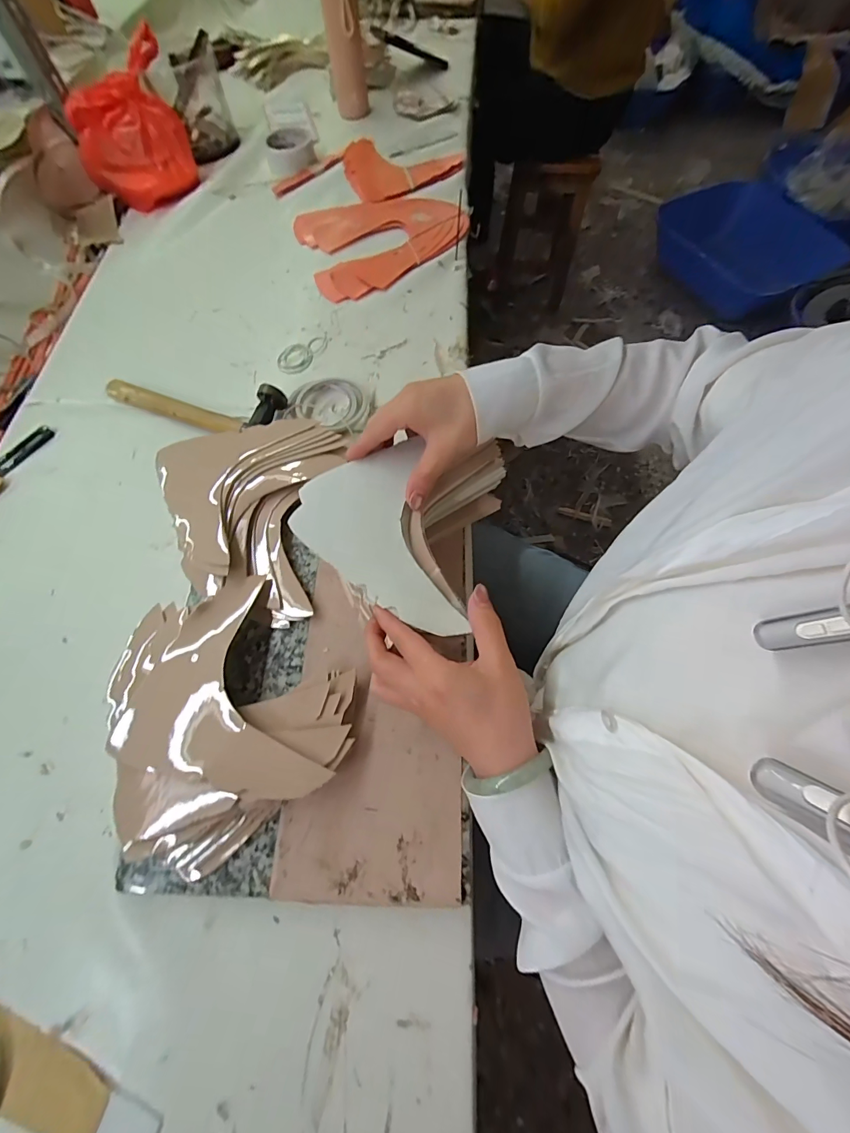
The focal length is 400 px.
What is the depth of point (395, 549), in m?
0.346
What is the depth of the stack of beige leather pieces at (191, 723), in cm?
34.2
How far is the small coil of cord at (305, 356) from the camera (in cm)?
56.9
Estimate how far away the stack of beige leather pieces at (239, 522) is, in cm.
42.1
